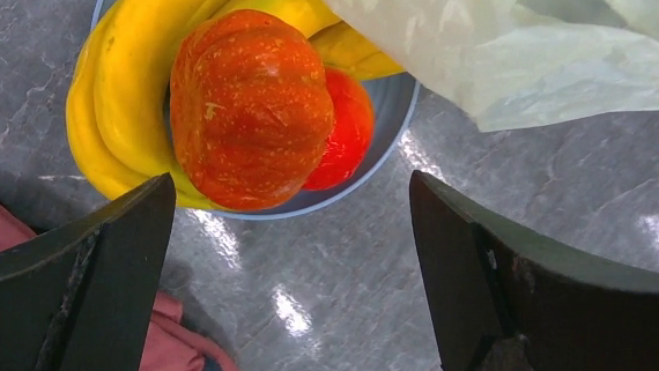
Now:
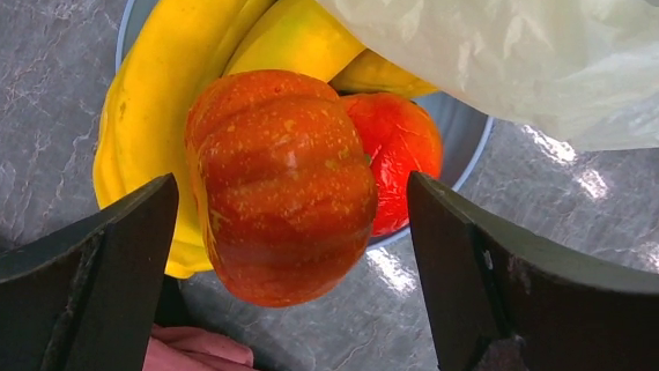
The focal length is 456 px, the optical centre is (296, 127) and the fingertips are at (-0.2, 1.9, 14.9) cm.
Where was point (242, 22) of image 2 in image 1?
out of view
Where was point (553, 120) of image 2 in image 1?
[470, 89]
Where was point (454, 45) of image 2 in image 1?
[404, 19]
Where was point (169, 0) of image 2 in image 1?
out of view
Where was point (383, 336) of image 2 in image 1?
[301, 305]
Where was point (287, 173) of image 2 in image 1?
[274, 77]
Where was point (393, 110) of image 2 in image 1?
[340, 80]
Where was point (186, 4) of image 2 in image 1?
out of view
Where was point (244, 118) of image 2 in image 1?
[242, 35]
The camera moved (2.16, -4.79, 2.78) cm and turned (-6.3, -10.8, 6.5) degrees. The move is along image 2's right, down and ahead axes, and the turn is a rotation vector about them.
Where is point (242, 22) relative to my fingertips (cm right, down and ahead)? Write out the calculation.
Match in image 1: out of view, so can't triangulate
Estimated depth ≈ 22.1 cm
Right of the camera = (x − centre x) × depth / focal length = (242 − 296) × 22.1 / 456 = -2.6 cm
Down from the camera = (y − centre y) × depth / focal length = (22 − 127) × 22.1 / 456 = -5.1 cm
Offset = (right, down, depth) − fingertips = (-2.6, -5.1, 22.1) − (-0.2, 1.9, 14.9) = (-2.4, -7.0, 7.2) cm
If I closed now, would that point be between the fingertips? no
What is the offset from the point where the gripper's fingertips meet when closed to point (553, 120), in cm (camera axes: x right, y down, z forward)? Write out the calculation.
Match in image 1: (470, 89)
Lens distortion: small
Without the rotation = (470, 89) rotated by (6.3, 10.8, -6.5) degrees = (573, 4)
Parallax in y = 4 − 120 = -116 px
Pixels from centre = 4 − 127 = -123 px
Depth = (focal length × move down − pixels from centre × move ahead) / parallax = (456 × (-4.79) − (-123) × 2.78) / (-116) = (-2184.24 − (-341.94)) / (-116) = -1842.3 / (-116) = 15.9 cm
Right of the camera = (x − centre x) × depth / focal length = (553 − 296) × 15.9 / 456 = 9.0 cm
Down from the camera = (y − centre y) × depth / focal length = (120 − 127) × 15.9 / 456 = -0.2 cm
Offset = (right, down, depth) − fingertips = (9.0, -0.2, 15.9) − (-0.2, 1.9, 14.9) = (9.2, -2.1, 1.0) cm
If I closed now, would that point be between the fingertips? no
